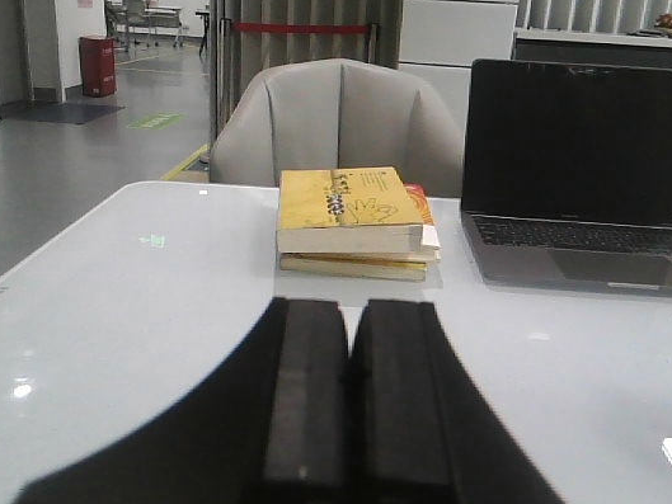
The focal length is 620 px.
Question: Is the separation between pixel (x=264, y=177) and the camera under 700 mm?
Answer: No

Question: Is the separation between pixel (x=644, y=253) and the camera under 1700 mm?
Answer: Yes

Question: Is the separation between pixel (x=409, y=331) and the camera under 45 mm?
Answer: No

